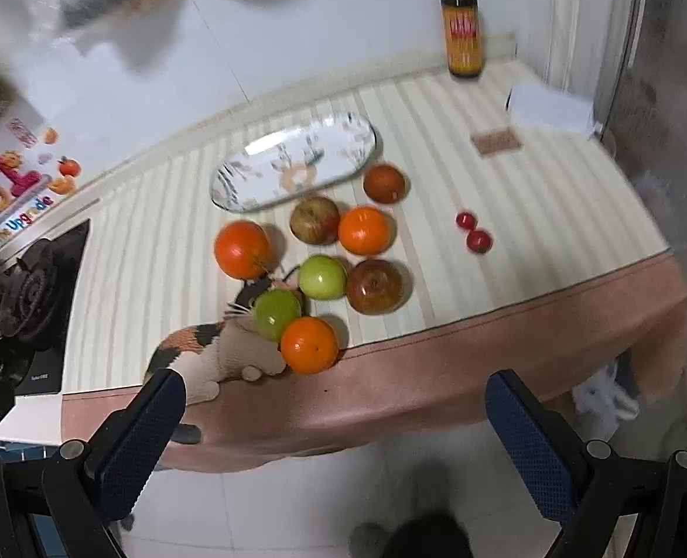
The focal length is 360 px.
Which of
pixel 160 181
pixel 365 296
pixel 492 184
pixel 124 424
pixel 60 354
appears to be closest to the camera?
pixel 124 424

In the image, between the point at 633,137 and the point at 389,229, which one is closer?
the point at 389,229

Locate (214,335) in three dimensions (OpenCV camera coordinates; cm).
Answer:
(-17.0, 7.5, 45.5)

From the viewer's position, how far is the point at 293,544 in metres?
0.95

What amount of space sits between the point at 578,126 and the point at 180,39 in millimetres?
668

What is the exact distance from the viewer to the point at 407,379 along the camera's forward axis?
0.37 metres

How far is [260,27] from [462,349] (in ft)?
1.88

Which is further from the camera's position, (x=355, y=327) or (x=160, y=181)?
(x=160, y=181)

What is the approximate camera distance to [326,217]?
17.03 inches

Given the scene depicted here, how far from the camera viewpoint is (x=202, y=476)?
3.655 feet

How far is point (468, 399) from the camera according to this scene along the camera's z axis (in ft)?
1.20

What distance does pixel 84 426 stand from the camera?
0.44 meters

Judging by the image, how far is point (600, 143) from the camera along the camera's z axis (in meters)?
0.45

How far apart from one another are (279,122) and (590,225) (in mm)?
555

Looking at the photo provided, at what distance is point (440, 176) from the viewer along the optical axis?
48.3 cm

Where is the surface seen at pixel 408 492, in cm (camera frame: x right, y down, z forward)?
(20.1, 65.3, 95.7)

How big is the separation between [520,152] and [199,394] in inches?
22.11

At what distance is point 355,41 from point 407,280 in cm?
43.9

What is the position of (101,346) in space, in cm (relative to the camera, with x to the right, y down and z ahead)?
(-40.2, 11.6, 49.8)

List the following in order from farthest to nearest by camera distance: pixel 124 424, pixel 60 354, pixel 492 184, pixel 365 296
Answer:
pixel 60 354 → pixel 492 184 → pixel 365 296 → pixel 124 424

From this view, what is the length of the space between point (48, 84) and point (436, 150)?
715 millimetres

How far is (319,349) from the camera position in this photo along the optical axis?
1.210 feet
